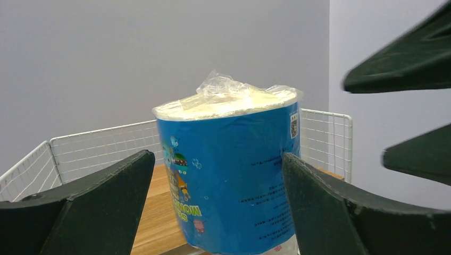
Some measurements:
What is the Euclidean distance from the gripper fingertips to the blue-wrapped paper towel roll, in mm?
=> ~27 mm
